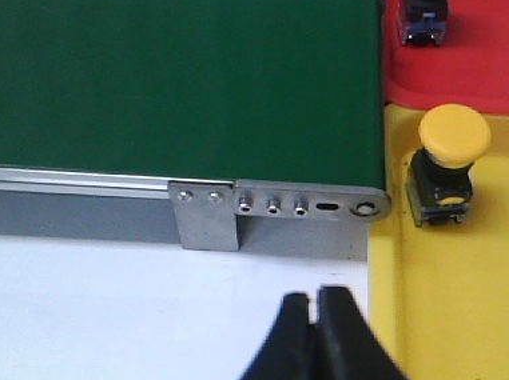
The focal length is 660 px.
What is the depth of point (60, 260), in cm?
37.8
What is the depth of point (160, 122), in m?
0.351
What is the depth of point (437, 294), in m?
0.372
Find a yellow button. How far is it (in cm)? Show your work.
Location: (454, 131)
Endpoints: (426, 148), (484, 119)
Size in pixels = √((484 - 426)² + (148 - 119)²) = 65 px
Actual size ≈ 3.6 cm
Depth = focal length × actual size / size in pixels = 660 × 3.6 / 65 = 36.6 cm
